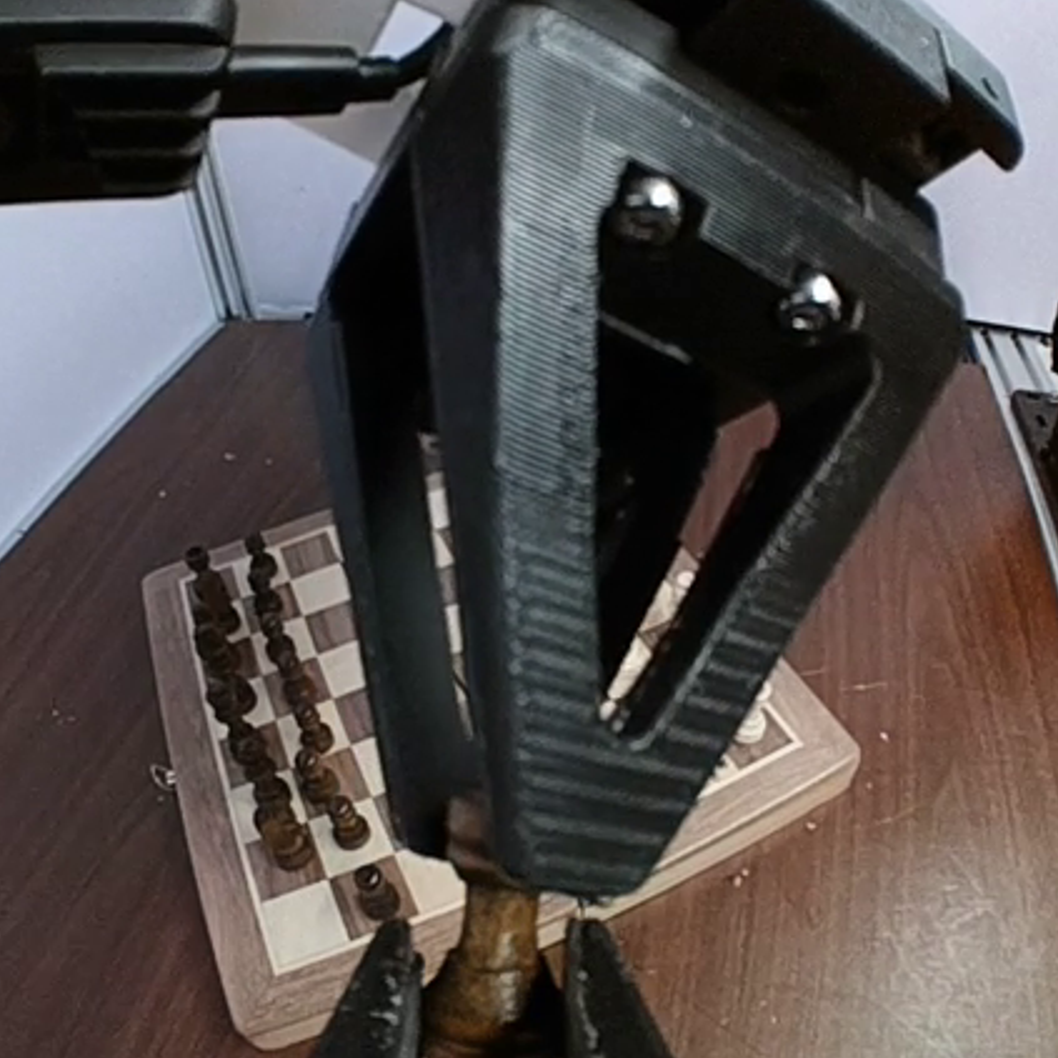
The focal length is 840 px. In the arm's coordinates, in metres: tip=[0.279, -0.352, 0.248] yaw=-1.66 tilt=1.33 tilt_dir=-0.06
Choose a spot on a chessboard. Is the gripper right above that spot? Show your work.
Chessboard: pixel (291, 929)
Where the gripper would land: (493, 957)
Offset right in the image ~ -0.106 m
Offset up in the image ~ 0.097 m
Image right, in the arm's axes = (cos(yaw), sin(yaw)) = (cos(-1.66), sin(-1.66)) = (-0.089, -0.996)
Image up, in the arm's axes = (-sin(yaw), cos(yaw)) = (0.996, -0.089)
Move = offset right * image right + offset up * image up = -0.106 * (-0.089, -0.996) + 0.097 * (0.996, -0.089) = (0.106, 0.097) m
Target = tip + move = (0.279, -0.352) + (0.106, 0.097) = (0.385, -0.255) m
Length of the move = sqrt(0.106**2 + 0.097**2) = 0.144 m
Lined up (within 0.02 m)? 0.144 >= 0.02, so no
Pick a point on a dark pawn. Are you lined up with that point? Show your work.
Dark pawn: pixel (351, 829)
Where the gripper would land: (493, 957)
Offset right in the image ~ -0.082 m
Offset up in the image ~ 0.137 m
Image right, in the arm's axes = (cos(yaw), sin(yaw)) = (cos(-1.66), sin(-1.66)) = (-0.089, -0.996)
Image up, in the arm's axes = (-sin(yaw), cos(yaw)) = (0.996, -0.089)
Move = offset right * image right + offset up * image up = -0.082 * (-0.089, -0.996) + 0.137 * (0.996, -0.089) = (0.144, 0.069) m
Target = tip + move = (0.279, -0.352) + (0.144, 0.069) = (0.423, -0.283) m
Length of the move = sqrt(0.144**2 + 0.069**2) = 0.160 m
Lined up (within 0.02 m)? 0.160 >= 0.02, so no
